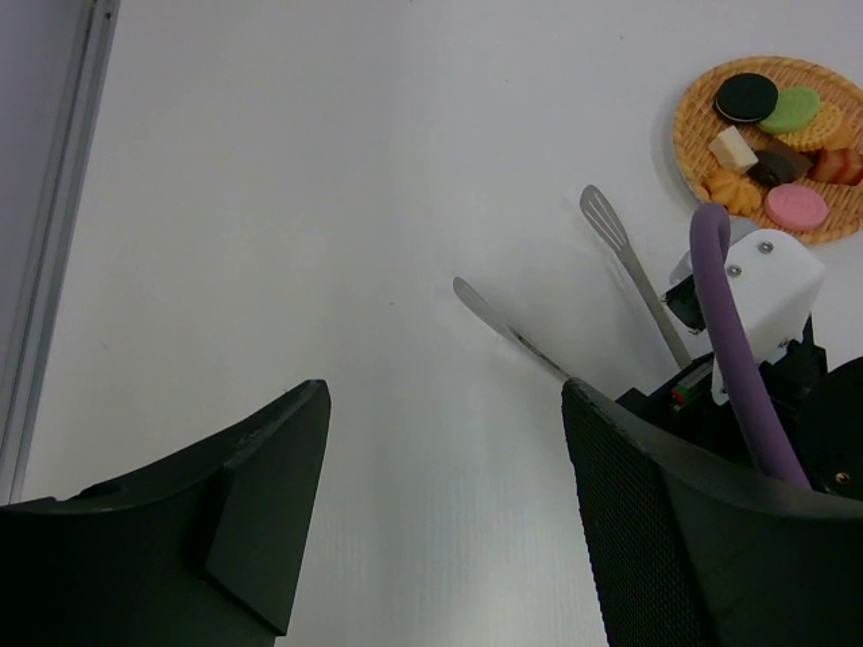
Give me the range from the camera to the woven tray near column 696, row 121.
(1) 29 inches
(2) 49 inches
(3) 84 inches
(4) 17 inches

4

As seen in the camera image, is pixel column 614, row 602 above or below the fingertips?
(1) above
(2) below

2

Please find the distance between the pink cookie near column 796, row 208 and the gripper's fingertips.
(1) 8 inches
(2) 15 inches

2

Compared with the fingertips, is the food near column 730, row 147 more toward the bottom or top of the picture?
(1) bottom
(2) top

2

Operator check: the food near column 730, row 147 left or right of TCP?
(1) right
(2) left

1

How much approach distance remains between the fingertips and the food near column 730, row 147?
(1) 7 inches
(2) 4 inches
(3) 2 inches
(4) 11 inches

4

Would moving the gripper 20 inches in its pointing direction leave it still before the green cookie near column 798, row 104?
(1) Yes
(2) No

2

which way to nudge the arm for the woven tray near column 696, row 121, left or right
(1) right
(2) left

1

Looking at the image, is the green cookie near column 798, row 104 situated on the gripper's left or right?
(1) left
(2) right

2

